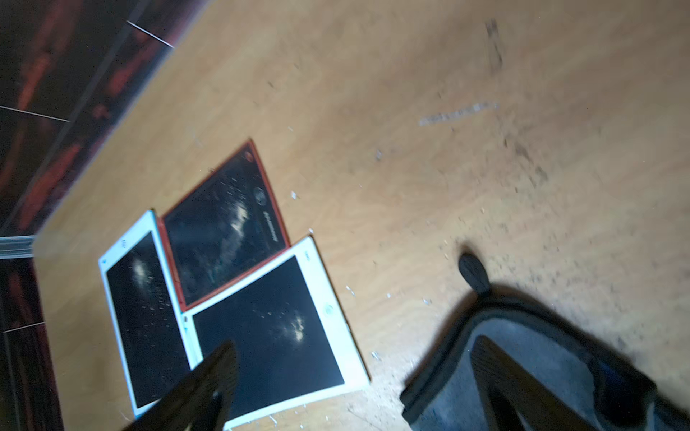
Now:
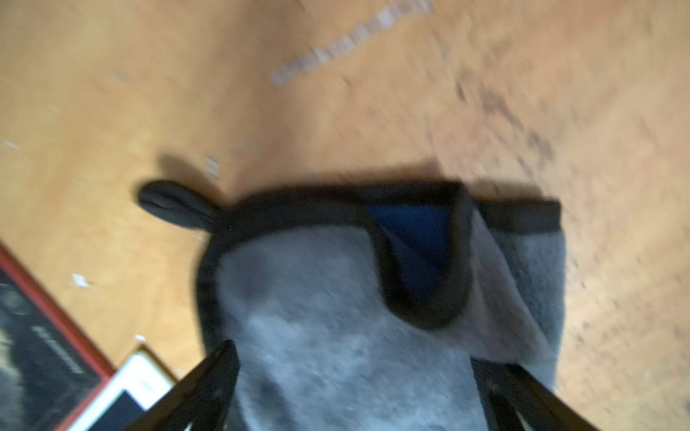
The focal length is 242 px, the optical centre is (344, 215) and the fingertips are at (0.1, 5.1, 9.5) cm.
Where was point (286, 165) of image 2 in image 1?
[414, 160]
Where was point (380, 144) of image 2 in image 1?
[461, 158]
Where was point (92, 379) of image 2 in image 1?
[281, 245]
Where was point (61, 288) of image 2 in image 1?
[283, 197]
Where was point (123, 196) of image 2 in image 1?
[331, 159]
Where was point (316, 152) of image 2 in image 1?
[430, 156]
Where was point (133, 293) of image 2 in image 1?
[316, 207]
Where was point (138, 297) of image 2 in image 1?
[318, 209]
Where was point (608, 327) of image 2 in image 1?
[570, 277]
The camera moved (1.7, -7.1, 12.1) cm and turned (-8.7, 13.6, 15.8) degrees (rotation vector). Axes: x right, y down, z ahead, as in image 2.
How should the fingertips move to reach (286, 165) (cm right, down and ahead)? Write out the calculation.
Match in image 1: (414, 160)
Lens distortion: small, but non-square pixels can throw off triangulation
Depth ≈ 10.6 cm
Right of the camera ≈ -2.6 cm
Down from the camera ≈ -2.0 cm
Offset = (right, down, depth) − fingertips = (-2.6, -2.0, 10.6) − (0.1, 5.1, 9.5) = (-2.7, -7.1, 1.1) cm
Is that point where the fingertips would close? no
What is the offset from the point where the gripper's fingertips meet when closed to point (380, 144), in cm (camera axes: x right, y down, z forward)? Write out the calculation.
Match in image 1: (461, 158)
Lens distortion: small, but non-square pixels can throw off triangulation
Depth ≈ 9.8 cm
Right of the camera ≈ 1.4 cm
Down from the camera ≈ -2.7 cm
Offset = (right, down, depth) − fingertips = (1.4, -2.7, 9.8) − (0.1, 5.1, 9.5) = (1.3, -7.8, 0.3) cm
Is that point where the fingertips would close? no
